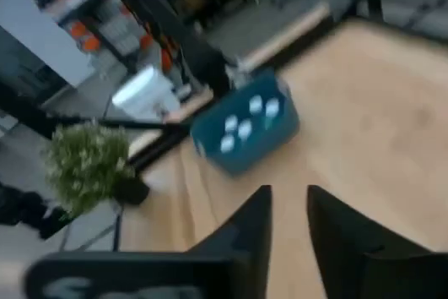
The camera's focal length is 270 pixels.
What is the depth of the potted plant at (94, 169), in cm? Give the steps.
Real size ≈ 15.8 cm
Opposite edges: (85, 123), (101, 200)
Size in pixels = √((101 - 85)² + (200 - 123)²) = 79 px
Depth = focal length · real size / size in pixels = 270 · 15.8 / 79 = 54.0 cm
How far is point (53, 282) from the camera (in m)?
0.036
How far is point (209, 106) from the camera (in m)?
0.736
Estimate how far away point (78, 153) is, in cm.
50.1
